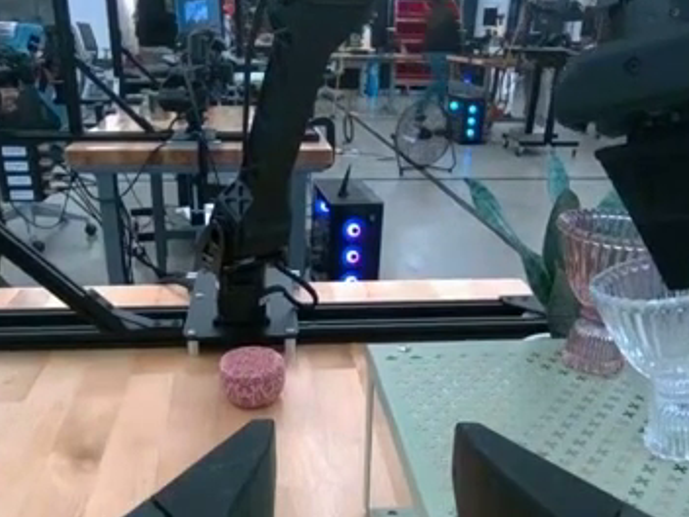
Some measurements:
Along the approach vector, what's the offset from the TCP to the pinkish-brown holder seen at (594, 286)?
22.4 centimetres
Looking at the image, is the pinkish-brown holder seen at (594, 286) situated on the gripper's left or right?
right
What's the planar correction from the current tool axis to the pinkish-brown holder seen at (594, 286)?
right: 13.5 centimetres, down: 3.3 centimetres
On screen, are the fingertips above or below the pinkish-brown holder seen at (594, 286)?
below
